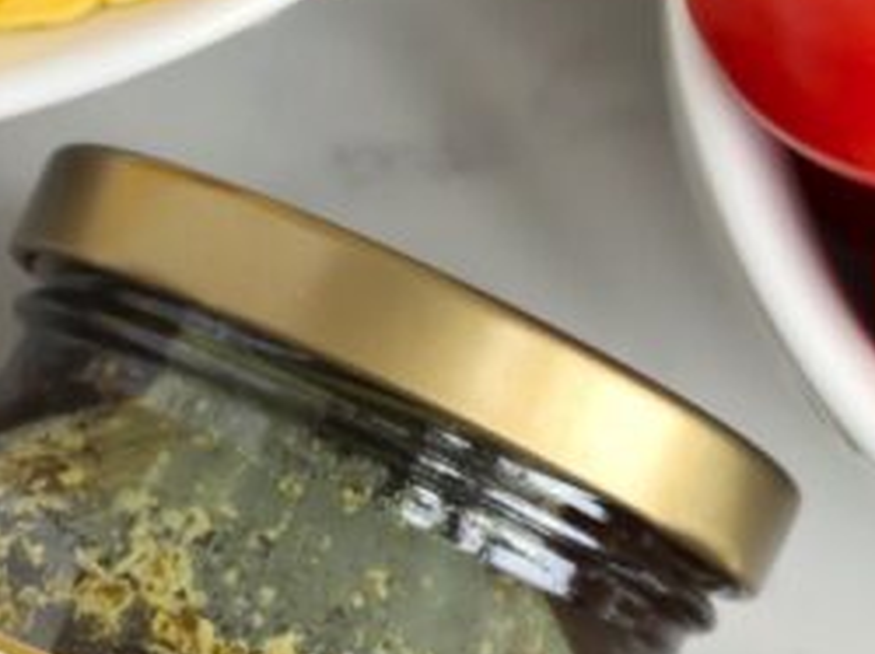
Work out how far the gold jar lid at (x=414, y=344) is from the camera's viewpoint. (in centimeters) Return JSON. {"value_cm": 38.2}
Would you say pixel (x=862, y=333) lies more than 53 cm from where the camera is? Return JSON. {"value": false}
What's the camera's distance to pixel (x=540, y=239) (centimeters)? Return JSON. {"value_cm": 43.7}
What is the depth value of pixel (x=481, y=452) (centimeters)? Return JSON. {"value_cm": 39.0}
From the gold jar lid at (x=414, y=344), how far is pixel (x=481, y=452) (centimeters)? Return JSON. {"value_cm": 1.3}
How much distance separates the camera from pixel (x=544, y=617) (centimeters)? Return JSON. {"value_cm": 39.2}
